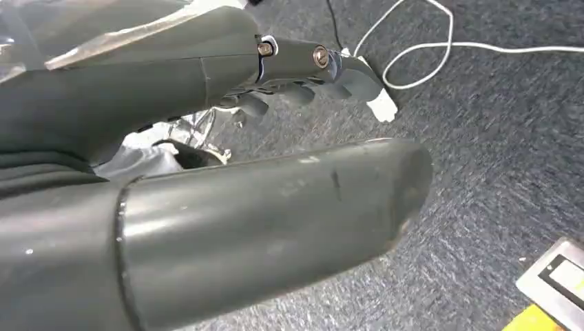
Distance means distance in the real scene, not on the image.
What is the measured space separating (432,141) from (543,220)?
232 mm

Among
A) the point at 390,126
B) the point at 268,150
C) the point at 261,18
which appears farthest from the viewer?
the point at 261,18

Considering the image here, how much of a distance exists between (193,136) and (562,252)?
38.77 inches

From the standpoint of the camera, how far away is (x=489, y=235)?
506 millimetres

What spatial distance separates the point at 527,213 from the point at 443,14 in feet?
1.606

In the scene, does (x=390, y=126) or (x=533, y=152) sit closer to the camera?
(x=533, y=152)

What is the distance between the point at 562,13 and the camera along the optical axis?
1.823ft

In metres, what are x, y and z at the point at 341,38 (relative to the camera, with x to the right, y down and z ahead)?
(0.130, -0.376, 0.857)

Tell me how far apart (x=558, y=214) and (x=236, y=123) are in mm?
847

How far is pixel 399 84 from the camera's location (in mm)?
704

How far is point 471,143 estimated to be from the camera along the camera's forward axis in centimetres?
57.2

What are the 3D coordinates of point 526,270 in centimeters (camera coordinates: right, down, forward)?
(36.5, 16.5, 46.4)

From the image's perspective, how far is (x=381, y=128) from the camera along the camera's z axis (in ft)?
2.275

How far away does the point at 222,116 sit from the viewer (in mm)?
1057

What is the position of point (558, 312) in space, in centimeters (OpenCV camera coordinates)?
(38.0, 21.1, 42.6)

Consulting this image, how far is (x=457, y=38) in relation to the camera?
0.657 m

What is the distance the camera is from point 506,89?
567 millimetres

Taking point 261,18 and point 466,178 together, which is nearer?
point 466,178

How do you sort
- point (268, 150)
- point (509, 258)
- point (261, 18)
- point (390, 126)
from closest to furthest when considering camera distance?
point (509, 258), point (390, 126), point (268, 150), point (261, 18)

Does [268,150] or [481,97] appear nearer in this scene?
[481,97]

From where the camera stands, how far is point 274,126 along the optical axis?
2.931 ft

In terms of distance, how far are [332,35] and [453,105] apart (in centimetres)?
43.5

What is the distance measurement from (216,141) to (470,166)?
772 millimetres
